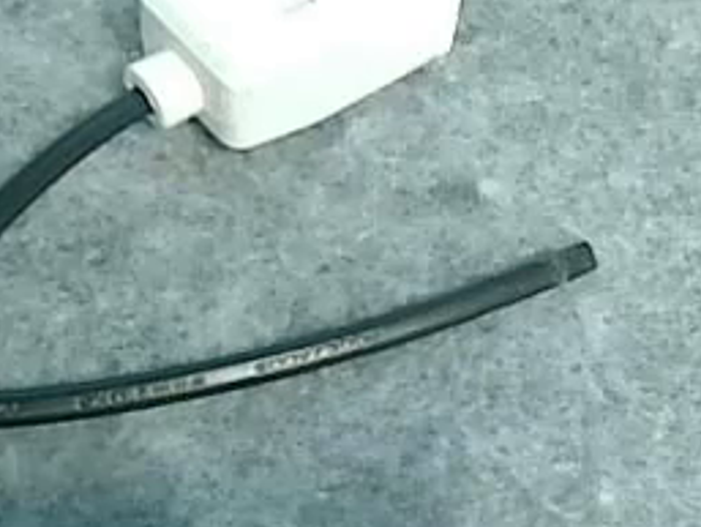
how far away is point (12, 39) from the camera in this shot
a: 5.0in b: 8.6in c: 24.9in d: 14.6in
b
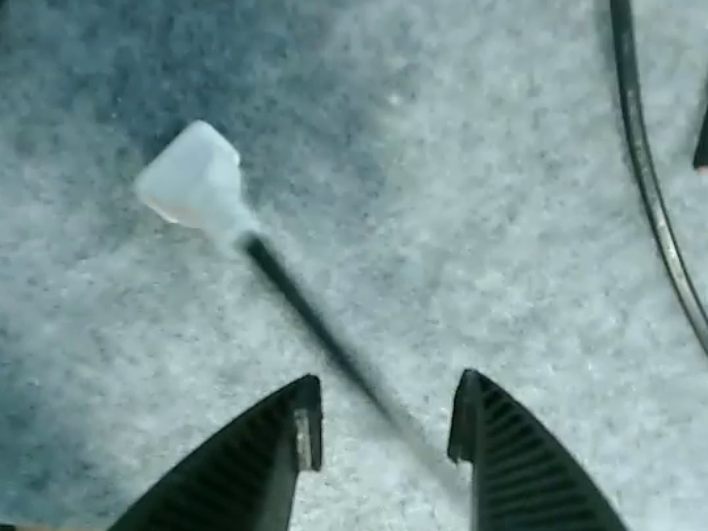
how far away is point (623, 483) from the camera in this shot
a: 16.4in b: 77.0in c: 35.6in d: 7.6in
d
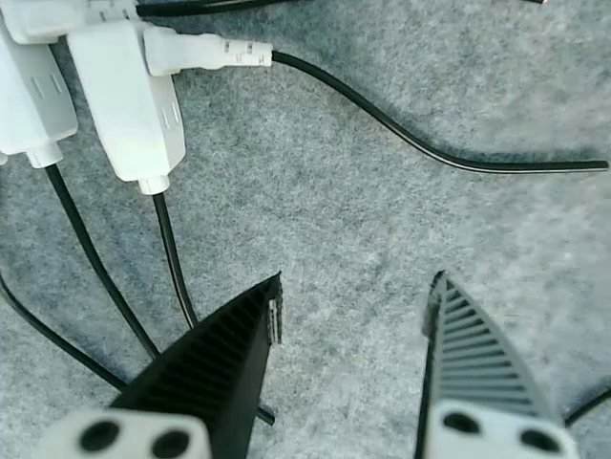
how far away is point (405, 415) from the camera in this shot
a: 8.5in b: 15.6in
a
